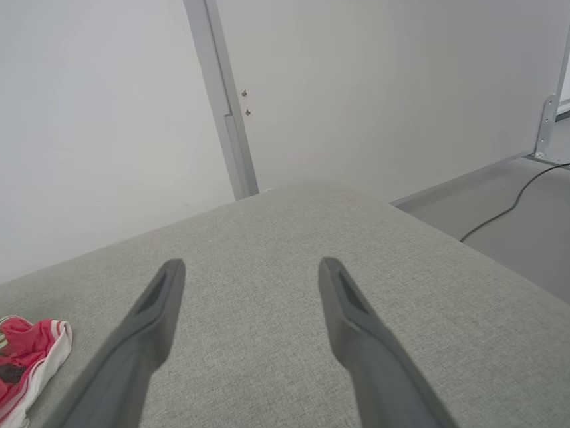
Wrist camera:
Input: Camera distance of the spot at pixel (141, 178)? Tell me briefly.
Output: Roughly 598 mm.
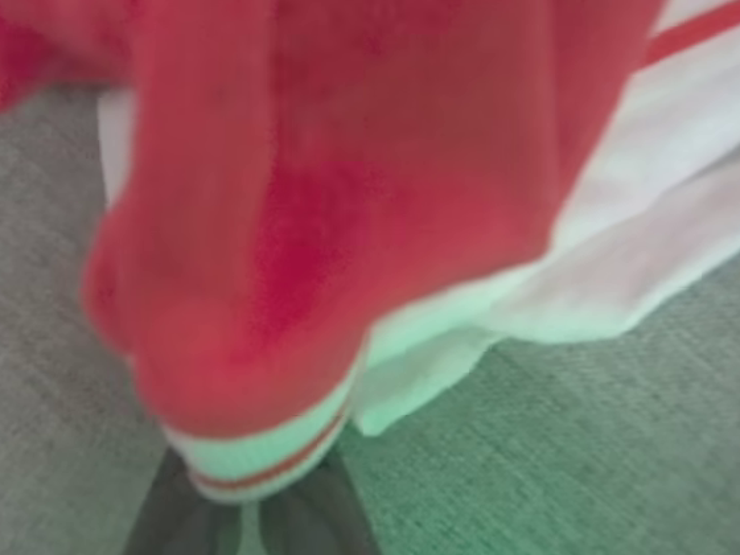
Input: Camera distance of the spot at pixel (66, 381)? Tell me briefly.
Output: Roughly 94 mm.
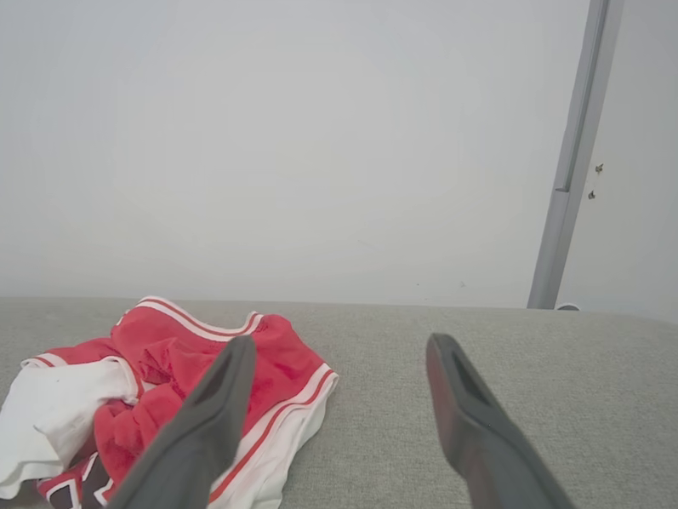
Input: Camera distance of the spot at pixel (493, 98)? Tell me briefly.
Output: Roughly 552 mm.
